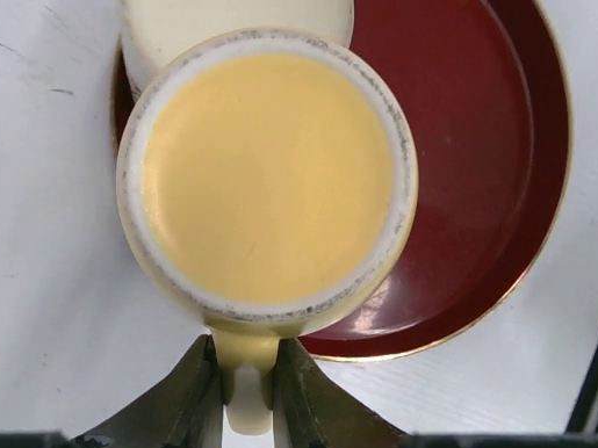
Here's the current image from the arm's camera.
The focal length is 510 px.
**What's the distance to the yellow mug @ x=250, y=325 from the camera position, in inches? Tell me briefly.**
Relative to the camera, the yellow mug @ x=250, y=325 sits at a depth of 3.8 inches.

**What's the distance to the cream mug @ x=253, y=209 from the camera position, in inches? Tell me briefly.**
Relative to the camera, the cream mug @ x=253, y=209 sits at a depth of 3.6 inches.

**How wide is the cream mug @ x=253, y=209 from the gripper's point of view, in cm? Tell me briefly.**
The true width of the cream mug @ x=253, y=209 is 5.4 centimeters.

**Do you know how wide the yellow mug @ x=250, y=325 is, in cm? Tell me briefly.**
From the image, the width of the yellow mug @ x=250, y=325 is estimated at 5.4 centimeters.

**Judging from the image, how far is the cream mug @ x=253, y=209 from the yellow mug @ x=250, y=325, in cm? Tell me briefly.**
Going straight from the cream mug @ x=253, y=209 to the yellow mug @ x=250, y=325 covers 2.2 centimeters.

